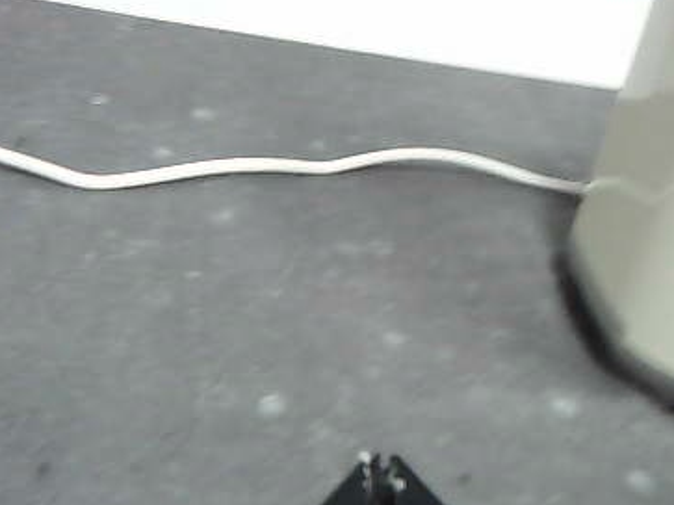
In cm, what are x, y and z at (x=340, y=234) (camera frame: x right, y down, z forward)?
(0.2, -0.9, 45.0)

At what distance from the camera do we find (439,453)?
313 mm

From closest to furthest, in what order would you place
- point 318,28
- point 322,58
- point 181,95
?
point 181,95
point 322,58
point 318,28

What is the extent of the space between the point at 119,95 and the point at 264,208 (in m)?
0.16

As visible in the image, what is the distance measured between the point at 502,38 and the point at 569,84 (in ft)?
0.24

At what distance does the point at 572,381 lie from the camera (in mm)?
366

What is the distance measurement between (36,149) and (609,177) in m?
0.30

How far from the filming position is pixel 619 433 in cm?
33.9

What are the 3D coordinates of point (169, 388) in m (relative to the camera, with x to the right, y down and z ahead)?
(-0.064, 0.052, 0.323)

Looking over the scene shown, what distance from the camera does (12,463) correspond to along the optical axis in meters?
0.28

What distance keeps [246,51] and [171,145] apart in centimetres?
19.8

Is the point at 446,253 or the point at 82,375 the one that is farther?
the point at 446,253

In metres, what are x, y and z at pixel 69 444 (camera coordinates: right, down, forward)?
(-0.091, 0.066, 0.291)

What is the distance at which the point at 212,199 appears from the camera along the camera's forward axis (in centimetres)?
46.1

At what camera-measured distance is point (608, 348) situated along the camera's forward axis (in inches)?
15.44

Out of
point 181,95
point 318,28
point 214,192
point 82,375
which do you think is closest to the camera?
point 82,375

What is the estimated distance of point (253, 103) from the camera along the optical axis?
0.59 m

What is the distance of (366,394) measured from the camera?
337 millimetres

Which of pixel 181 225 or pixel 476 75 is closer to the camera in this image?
pixel 181 225

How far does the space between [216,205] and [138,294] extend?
0.10m

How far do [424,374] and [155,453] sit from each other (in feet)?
0.39

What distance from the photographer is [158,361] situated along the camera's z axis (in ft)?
1.10

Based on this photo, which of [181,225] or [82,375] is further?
[181,225]
